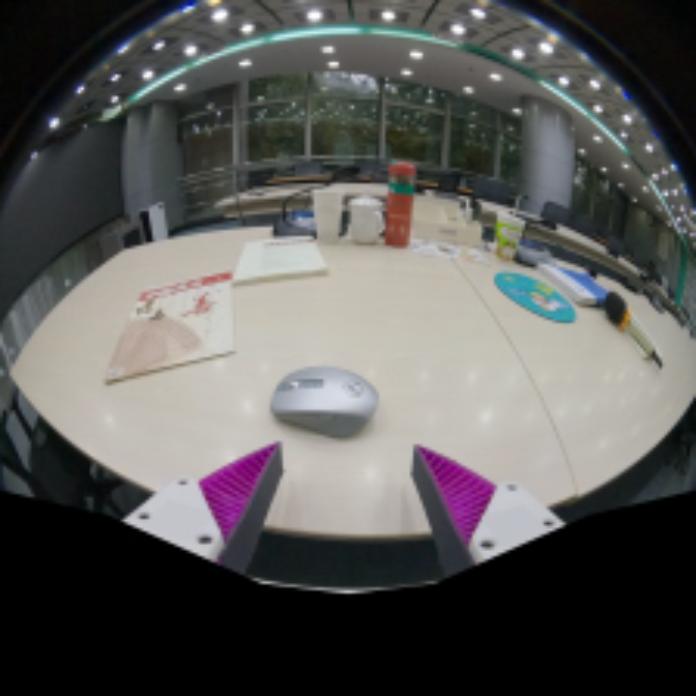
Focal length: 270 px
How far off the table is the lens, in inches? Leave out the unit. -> 8.3
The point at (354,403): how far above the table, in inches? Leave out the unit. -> 1.1
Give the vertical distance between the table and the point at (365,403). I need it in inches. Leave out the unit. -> 1.0
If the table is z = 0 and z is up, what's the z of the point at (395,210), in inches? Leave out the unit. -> 3.8
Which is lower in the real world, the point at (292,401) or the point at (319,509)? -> point at (319,509)
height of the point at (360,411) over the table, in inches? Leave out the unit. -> 1.0
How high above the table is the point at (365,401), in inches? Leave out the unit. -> 1.1
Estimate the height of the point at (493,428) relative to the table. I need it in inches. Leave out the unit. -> 0.0
